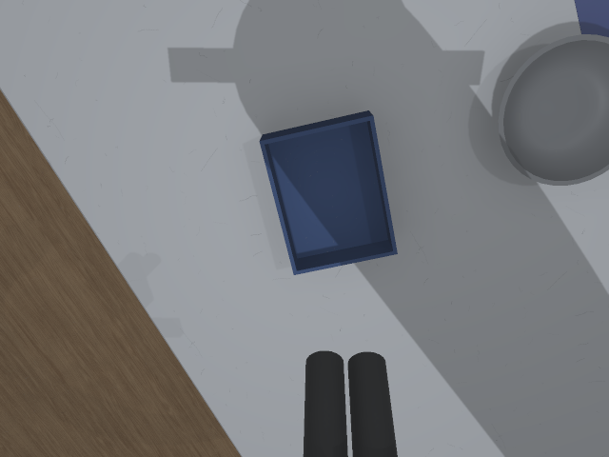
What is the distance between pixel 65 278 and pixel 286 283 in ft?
3.986

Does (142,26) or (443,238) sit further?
(443,238)

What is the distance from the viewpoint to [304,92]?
0.311 metres

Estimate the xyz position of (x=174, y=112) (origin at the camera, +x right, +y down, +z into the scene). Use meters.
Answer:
(-0.082, -0.073, 0.315)

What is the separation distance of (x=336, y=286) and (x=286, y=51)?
161 millimetres

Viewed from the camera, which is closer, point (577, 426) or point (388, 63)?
point (388, 63)

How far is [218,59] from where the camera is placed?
30.4 cm

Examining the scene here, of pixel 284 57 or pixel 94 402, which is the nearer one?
pixel 284 57

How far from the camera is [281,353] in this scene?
0.377 meters

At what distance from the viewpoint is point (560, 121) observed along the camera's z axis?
1.024 ft

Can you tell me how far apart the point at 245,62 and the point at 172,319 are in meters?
0.189

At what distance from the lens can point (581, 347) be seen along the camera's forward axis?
37.5 centimetres

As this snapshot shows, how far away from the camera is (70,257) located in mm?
1358

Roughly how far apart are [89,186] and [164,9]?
12.3 cm

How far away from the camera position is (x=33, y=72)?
0.307 metres

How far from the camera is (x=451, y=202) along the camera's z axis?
1.100 feet

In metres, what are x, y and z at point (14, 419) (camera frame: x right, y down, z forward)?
(-0.897, 0.591, 1.548)
